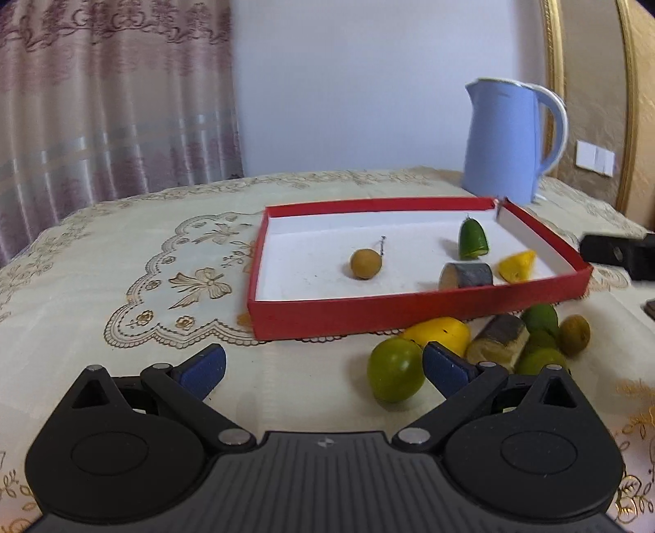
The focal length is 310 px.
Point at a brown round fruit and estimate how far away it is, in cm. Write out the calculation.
Position in the image: (365, 264)
Endpoints: (350, 264), (381, 264)
Span in pixels = 381 − 350 = 31 px
Actual span ≈ 2.7 cm
Depth = focal length × actual span ÷ span in pixels = 310 × 2.7 ÷ 31 = 27.0 cm
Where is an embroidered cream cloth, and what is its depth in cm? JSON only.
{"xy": [143, 266], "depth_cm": 30.7}
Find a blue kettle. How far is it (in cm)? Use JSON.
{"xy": [506, 141], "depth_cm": 43.7}
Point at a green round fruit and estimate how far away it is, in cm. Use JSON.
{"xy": [394, 369], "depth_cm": 14.7}
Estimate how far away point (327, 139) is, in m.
1.203
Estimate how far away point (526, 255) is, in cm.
24.9
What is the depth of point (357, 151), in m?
1.205
